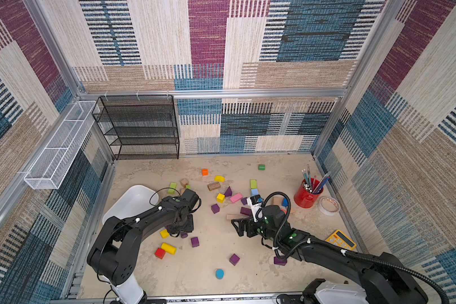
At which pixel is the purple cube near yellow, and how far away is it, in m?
(195, 242), 0.892 m
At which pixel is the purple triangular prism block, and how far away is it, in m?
(229, 192), 1.044 m
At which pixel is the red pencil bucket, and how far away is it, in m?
(306, 196), 0.942 m
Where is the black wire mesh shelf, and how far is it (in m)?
(133, 125), 1.108 m
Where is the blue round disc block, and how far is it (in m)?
(219, 273), 0.822 m
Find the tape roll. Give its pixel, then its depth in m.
(328, 205), 1.017 m
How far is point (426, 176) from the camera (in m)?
0.639
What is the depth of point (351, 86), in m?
0.927
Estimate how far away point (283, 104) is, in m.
1.037
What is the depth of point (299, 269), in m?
0.837
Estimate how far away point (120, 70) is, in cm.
88.2
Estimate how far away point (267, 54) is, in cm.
84.5
